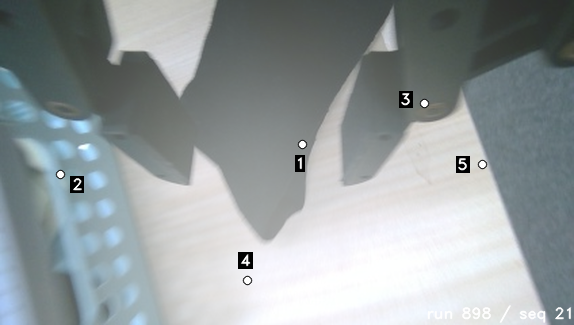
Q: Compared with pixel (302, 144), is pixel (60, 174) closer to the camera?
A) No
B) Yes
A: B
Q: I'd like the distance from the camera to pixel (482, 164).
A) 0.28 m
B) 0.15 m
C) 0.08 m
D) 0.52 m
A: B
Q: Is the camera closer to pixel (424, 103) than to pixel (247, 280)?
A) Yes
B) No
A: A
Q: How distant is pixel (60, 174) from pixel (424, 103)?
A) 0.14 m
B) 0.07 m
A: A
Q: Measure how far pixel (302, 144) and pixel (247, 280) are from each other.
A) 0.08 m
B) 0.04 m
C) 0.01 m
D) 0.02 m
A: A
